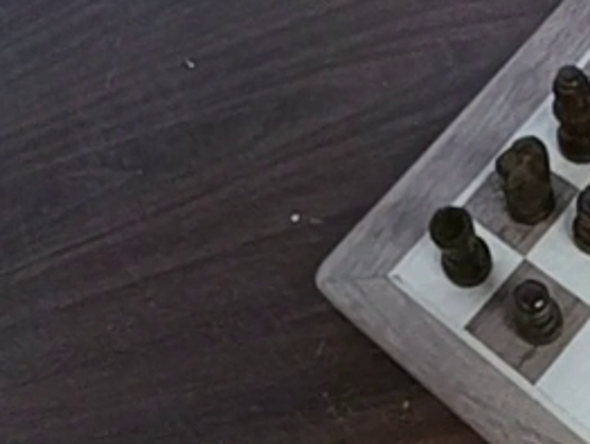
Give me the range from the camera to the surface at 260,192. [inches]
12.6 inches
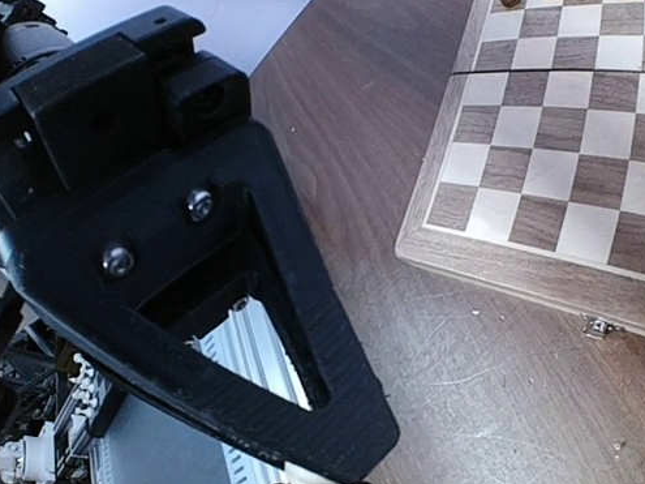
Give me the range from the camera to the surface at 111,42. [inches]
3.2 inches
